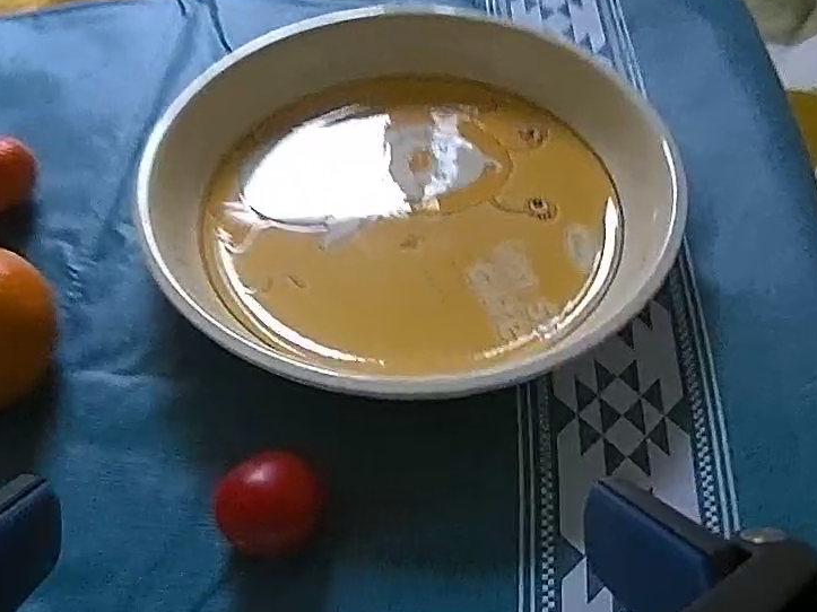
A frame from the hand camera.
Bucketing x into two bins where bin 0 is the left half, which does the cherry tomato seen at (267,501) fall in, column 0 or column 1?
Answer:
column 0
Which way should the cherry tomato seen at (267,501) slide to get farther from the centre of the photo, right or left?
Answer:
left
